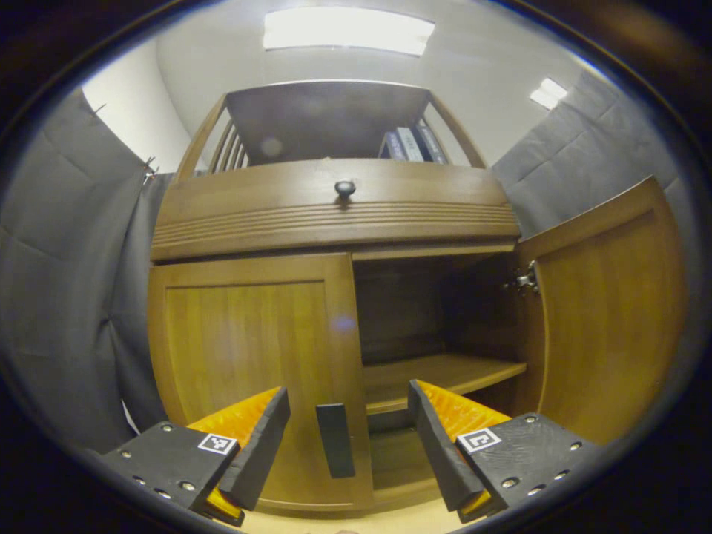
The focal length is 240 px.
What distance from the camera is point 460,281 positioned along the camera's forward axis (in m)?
0.590

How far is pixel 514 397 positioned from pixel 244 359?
50.4 centimetres

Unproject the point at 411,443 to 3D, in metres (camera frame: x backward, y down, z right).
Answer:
(-0.474, 0.559, 0.164)

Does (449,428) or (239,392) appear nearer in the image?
(449,428)

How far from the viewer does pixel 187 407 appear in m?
0.231

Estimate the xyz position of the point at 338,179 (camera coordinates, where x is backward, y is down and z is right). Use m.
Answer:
(-0.365, -0.163, -0.027)

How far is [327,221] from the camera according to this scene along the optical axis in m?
0.336

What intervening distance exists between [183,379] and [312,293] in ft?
0.838

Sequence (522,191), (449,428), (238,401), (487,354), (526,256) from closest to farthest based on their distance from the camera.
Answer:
(449,428) → (238,401) → (526,256) → (487,354) → (522,191)

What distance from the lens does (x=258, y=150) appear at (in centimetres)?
81.3

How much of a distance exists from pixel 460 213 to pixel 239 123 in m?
0.838

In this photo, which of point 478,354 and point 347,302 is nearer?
point 347,302

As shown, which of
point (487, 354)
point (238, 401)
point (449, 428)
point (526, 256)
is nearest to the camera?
point (449, 428)

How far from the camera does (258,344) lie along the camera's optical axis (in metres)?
0.281

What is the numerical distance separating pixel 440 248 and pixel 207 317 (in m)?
0.372

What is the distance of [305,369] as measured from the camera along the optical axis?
0.917 feet

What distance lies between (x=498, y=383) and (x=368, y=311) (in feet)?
1.374

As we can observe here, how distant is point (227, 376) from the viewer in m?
0.261

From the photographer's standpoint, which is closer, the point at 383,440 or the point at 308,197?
the point at 308,197

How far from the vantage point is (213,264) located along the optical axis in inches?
11.82

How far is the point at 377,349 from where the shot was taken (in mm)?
649

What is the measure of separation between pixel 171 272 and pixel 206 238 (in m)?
0.085

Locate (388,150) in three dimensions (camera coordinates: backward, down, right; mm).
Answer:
(-685, -433, 110)
